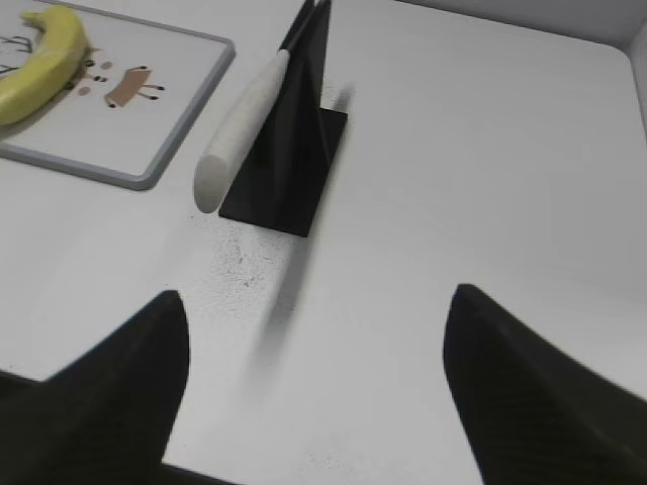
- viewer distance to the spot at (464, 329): 4.4 in
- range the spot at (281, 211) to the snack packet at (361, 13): No snack packet in view
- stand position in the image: (293, 152)
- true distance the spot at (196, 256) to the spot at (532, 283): 10.6 in
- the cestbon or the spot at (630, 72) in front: Not in frame
